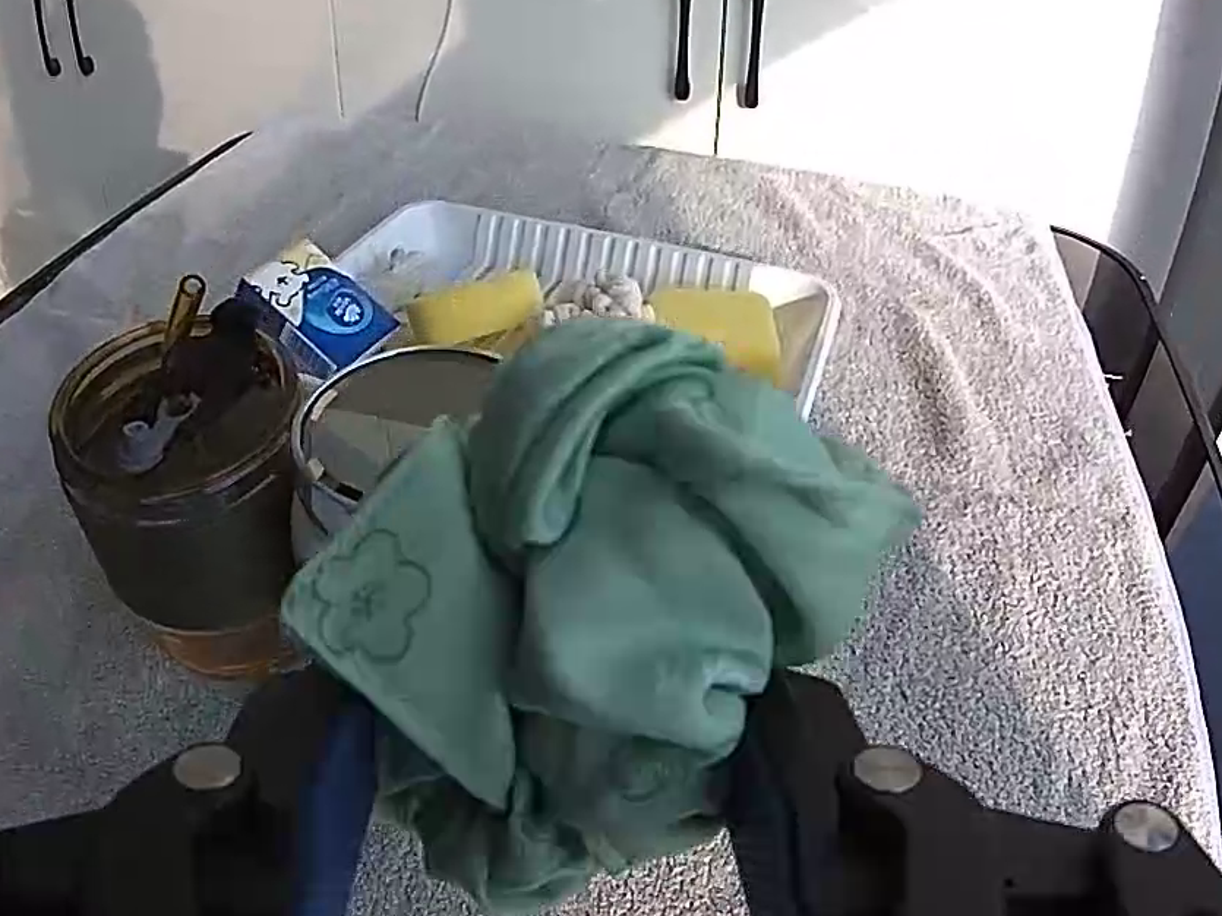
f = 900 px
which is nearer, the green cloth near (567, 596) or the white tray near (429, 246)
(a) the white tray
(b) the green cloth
b
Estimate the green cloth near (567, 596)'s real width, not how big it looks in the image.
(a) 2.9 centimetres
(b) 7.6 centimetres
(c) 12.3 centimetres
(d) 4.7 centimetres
d
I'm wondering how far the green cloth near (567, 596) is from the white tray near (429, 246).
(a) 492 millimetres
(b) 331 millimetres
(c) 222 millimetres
a
